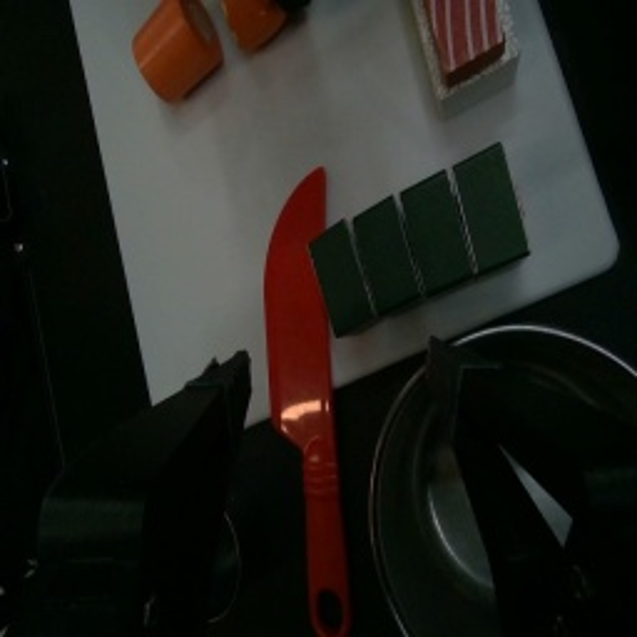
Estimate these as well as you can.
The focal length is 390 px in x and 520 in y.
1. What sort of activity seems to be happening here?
The gripper seems to be handling toy kitchen items, perhaps for pretend cooking.
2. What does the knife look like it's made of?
It seems to be made of plastic.
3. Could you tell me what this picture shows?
A dark gripper reaches over a pretend kitchen scene with a toy knife, a light board, a round metal pan or bowl, and colourful play food pieces.
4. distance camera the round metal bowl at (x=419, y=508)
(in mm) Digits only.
186
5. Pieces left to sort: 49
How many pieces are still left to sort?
49 pieces
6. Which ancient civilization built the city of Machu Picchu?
The Inca built Machu Picchu.
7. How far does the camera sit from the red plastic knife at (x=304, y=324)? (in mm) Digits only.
213
